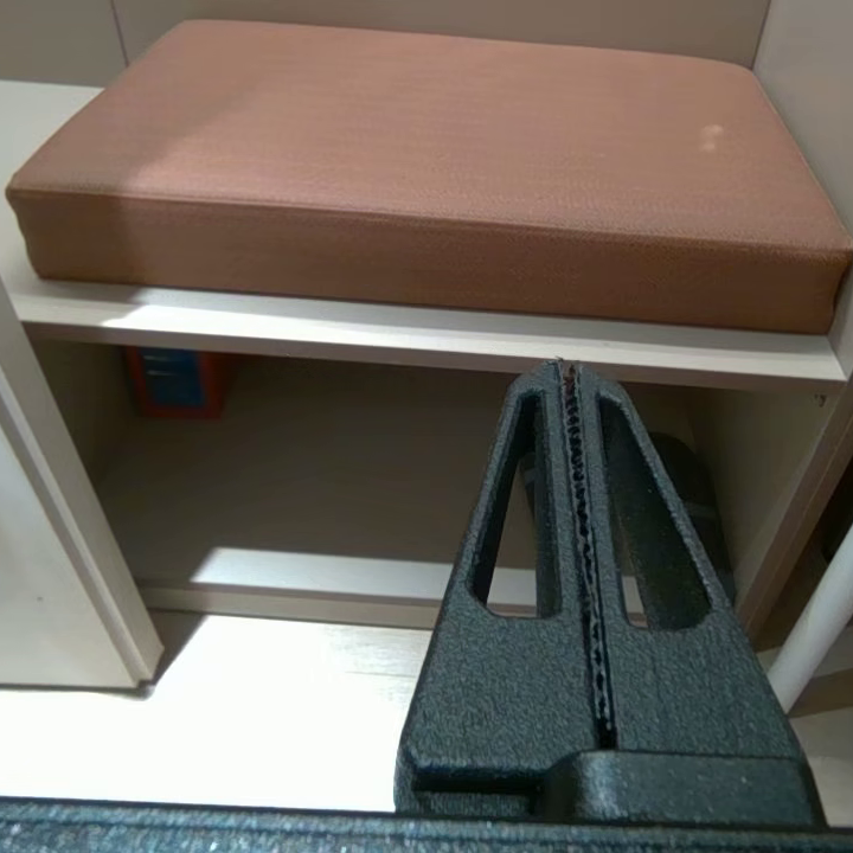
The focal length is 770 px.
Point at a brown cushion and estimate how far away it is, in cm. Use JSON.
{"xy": [300, 161], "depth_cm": 62.8}
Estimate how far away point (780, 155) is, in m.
0.701
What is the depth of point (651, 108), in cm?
76.3
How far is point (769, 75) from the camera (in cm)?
84.9
